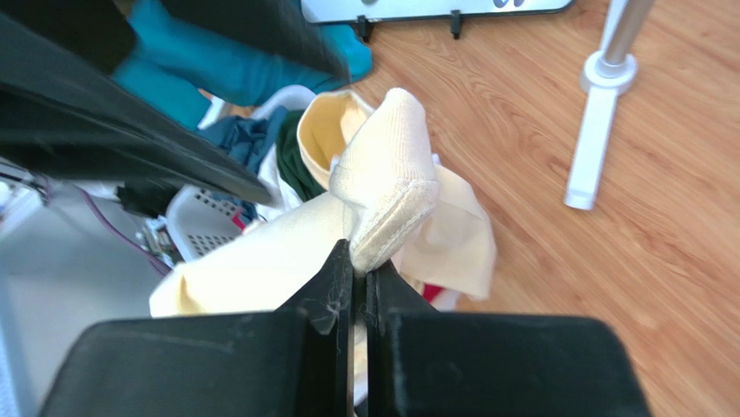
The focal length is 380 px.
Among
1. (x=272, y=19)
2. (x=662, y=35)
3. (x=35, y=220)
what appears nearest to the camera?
(x=272, y=19)

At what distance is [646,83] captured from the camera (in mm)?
466

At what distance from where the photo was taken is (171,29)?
44.8 centimetres

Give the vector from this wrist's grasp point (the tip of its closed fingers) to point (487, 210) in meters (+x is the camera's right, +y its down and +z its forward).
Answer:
(0.157, -0.012, 0.330)

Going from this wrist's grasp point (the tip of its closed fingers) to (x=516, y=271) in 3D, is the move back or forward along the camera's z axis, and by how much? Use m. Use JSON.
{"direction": "forward", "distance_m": 0.299}

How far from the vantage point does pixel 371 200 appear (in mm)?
114

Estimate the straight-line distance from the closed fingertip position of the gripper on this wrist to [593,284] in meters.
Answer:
0.38

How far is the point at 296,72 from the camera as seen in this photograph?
0.60 m

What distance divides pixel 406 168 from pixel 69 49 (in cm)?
12.0

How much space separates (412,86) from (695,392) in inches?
19.24

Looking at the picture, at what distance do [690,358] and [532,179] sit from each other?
0.796 feet

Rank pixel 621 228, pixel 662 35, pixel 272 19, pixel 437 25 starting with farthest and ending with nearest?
pixel 437 25, pixel 662 35, pixel 621 228, pixel 272 19

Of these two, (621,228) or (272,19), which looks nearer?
(272,19)

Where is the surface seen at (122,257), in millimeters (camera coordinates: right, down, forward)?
(-416, 88, 635)

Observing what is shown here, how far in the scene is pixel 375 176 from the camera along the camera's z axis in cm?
11.8

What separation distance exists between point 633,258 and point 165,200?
1.969 feet

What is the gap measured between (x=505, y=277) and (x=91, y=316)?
0.66 m

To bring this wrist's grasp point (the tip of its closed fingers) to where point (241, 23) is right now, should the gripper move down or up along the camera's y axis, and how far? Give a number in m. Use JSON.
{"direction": "up", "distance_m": 0.080}

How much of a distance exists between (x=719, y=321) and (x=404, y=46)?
20.58 inches

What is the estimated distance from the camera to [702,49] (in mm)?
459

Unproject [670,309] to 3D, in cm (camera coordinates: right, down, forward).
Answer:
(32.4, 11.0, 39.3)

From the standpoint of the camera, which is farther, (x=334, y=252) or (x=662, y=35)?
(x=662, y=35)

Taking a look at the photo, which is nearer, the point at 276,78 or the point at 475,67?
the point at 475,67

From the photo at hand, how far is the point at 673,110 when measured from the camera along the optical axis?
0.45 metres

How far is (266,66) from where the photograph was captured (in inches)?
23.49

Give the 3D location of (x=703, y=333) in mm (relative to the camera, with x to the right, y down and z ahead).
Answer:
(346, 130, 380)

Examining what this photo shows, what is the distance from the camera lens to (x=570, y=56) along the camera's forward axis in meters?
0.51
